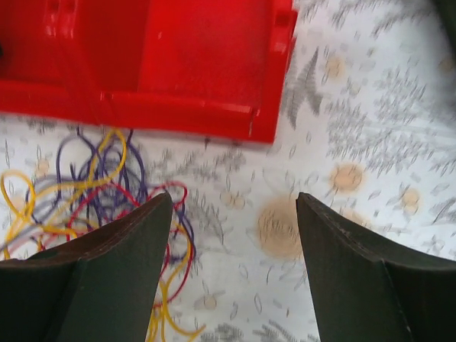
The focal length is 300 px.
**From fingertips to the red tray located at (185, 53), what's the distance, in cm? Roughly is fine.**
Estimated at 13 cm.

